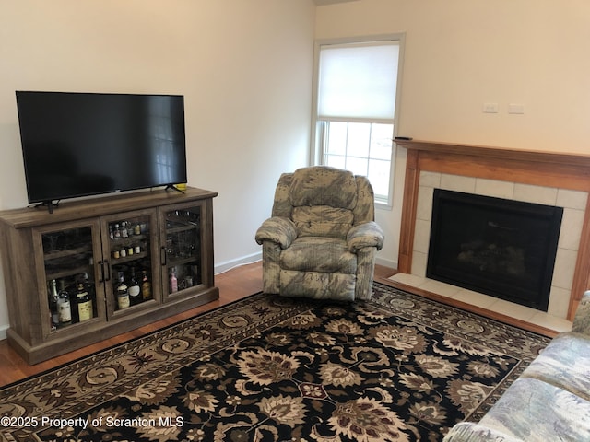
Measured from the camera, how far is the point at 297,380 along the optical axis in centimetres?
259

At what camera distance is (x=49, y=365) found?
2.70 metres

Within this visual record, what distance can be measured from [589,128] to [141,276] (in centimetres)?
331

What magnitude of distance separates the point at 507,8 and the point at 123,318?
359cm

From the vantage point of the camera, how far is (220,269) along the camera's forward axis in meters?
4.25

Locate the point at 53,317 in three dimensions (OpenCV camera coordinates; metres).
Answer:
(-1.49, 0.59, 2.83)

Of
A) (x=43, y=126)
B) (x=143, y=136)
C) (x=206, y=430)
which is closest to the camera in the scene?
(x=206, y=430)

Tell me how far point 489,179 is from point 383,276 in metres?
1.26

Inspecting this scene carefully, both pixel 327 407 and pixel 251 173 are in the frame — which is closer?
pixel 327 407

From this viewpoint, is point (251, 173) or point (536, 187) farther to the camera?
point (251, 173)

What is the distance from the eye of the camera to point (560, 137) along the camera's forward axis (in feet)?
11.0

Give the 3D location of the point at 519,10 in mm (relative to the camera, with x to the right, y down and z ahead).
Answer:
(1671, -1568, 3420)

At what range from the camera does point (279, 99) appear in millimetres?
4500

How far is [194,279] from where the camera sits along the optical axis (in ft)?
11.7

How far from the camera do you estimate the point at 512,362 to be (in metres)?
2.85

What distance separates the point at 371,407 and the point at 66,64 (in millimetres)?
2797

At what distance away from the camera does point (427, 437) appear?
7.14 ft

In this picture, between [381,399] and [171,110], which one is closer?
[381,399]

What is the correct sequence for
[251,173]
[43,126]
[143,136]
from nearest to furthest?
1. [43,126]
2. [143,136]
3. [251,173]

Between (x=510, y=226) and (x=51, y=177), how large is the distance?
3.36m

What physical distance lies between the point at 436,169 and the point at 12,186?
3221 mm

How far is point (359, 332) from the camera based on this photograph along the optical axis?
315 cm

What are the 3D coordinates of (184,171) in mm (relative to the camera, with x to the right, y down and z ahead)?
(-838, -375, 3494)
